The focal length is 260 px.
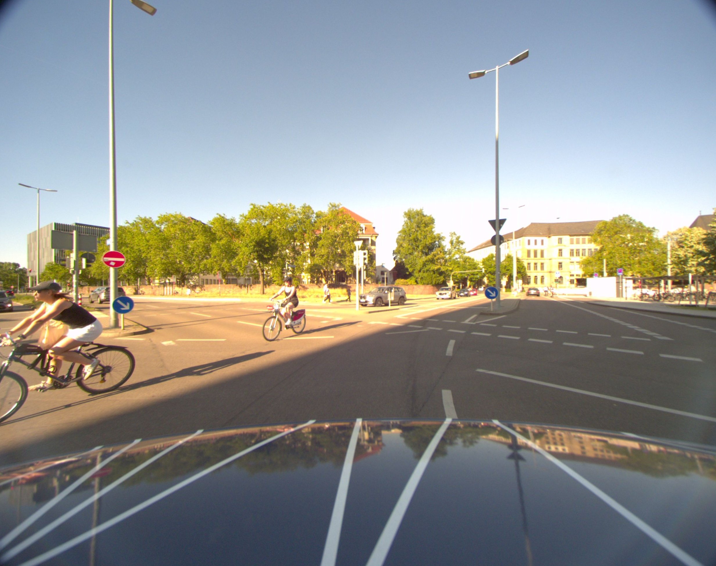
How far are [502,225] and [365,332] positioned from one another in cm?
936

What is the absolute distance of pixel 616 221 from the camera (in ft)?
229

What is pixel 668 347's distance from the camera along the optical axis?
21.0 feet

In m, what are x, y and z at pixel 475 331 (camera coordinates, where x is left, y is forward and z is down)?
(-3.90, 8.71, 1.62)

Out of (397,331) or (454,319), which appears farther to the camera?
(454,319)

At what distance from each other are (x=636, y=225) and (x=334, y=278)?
7883 centimetres

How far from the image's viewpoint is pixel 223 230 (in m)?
55.7

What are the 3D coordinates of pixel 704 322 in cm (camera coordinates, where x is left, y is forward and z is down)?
(-1472, 1112, 169)

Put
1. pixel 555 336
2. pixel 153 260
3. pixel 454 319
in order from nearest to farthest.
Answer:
pixel 555 336 → pixel 454 319 → pixel 153 260

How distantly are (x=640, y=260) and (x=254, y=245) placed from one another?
8949 centimetres

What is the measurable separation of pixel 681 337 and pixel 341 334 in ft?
32.7

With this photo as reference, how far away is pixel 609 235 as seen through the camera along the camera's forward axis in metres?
70.4

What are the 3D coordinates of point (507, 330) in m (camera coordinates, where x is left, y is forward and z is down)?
(-5.03, 8.85, 1.60)

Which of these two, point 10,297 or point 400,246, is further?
point 400,246

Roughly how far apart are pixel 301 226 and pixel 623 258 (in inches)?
3160

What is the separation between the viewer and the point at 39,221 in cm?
2847

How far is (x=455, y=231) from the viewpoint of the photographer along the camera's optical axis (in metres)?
65.0

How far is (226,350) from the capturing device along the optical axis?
6716mm

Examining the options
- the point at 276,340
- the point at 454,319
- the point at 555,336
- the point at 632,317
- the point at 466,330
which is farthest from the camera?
the point at 632,317

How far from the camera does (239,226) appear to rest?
2231 inches

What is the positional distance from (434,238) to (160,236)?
59.9m

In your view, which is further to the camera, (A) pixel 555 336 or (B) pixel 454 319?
(B) pixel 454 319

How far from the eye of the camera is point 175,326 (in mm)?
11214
